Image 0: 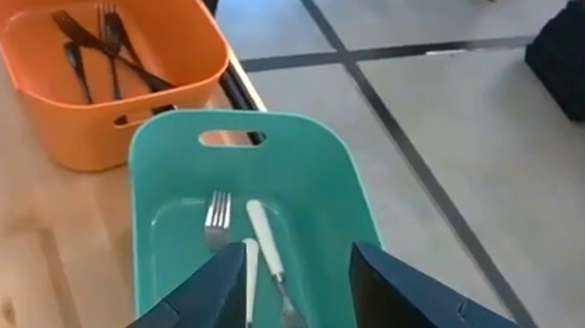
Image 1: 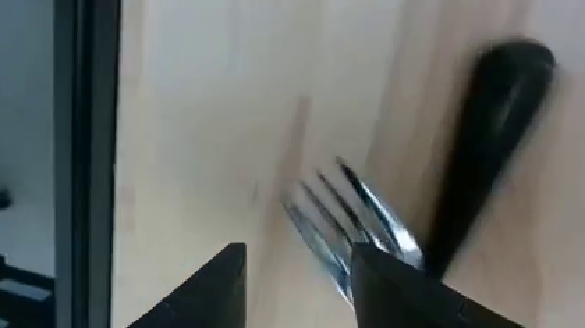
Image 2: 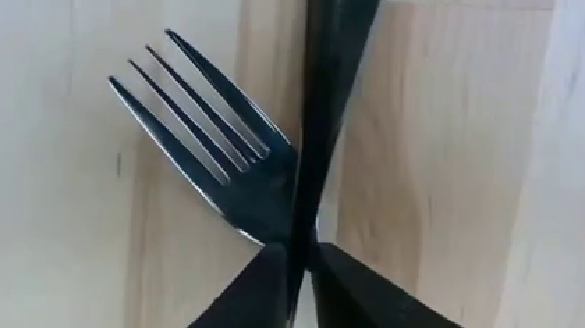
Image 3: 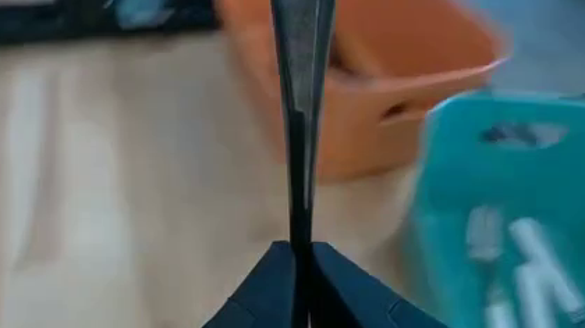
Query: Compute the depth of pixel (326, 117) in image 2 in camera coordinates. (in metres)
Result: ~0.10 m.
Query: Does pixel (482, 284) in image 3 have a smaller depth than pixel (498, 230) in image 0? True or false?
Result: True.
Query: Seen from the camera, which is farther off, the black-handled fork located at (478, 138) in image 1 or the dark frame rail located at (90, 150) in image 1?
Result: The dark frame rail.
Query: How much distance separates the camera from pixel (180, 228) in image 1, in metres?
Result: ~0.13 m.
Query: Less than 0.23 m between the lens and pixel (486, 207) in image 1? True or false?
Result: True.
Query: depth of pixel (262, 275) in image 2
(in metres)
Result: ~0.08 m.
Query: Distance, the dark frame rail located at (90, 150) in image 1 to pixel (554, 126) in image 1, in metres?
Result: ~0.12 m.
